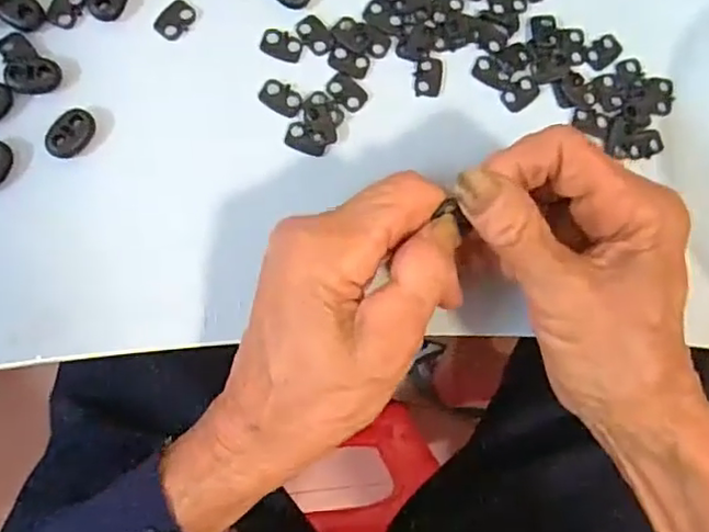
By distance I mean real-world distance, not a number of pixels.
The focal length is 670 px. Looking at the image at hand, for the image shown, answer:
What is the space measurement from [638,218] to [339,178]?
0.12 m

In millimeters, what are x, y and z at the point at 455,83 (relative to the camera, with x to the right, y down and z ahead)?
(46, -84, 306)

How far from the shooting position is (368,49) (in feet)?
0.99

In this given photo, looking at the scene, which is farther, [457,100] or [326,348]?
[457,100]

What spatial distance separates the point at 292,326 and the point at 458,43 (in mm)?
163

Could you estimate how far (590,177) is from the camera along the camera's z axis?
0.24 meters

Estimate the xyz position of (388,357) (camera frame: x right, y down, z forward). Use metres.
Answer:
(0.011, 0.031, 0.227)

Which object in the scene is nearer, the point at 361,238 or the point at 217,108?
the point at 361,238

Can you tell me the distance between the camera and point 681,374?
23.9 cm

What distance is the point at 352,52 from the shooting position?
30.0 centimetres

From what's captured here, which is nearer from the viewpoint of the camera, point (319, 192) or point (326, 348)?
point (326, 348)

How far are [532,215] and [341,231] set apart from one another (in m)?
0.07

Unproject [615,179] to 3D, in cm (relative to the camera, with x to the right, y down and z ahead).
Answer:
(9.3, -3.1, 23.8)

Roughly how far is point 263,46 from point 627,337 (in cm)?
19.2

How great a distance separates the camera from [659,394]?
0.23 metres

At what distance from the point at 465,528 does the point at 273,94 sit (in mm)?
336

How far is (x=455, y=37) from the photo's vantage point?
30.7 cm

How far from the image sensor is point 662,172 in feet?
1.03

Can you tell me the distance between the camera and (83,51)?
0.928 ft

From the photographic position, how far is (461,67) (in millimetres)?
307

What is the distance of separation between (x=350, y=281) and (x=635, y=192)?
0.346 feet
